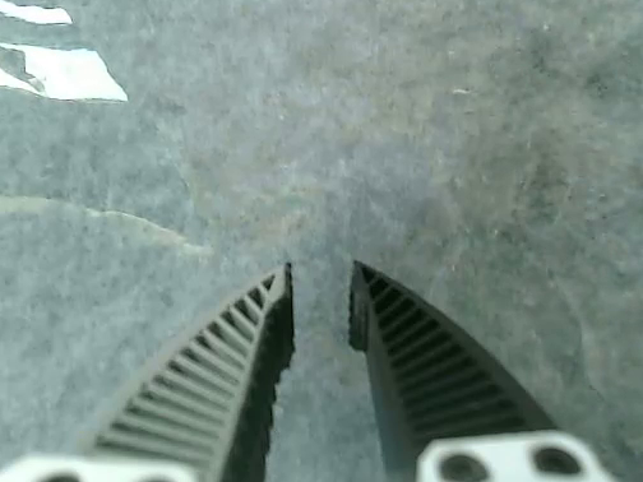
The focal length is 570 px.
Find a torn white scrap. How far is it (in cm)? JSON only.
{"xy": [29, 65], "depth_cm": 17.5}
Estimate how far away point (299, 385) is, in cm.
14.9
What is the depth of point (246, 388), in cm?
8.9
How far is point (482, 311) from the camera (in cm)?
15.3
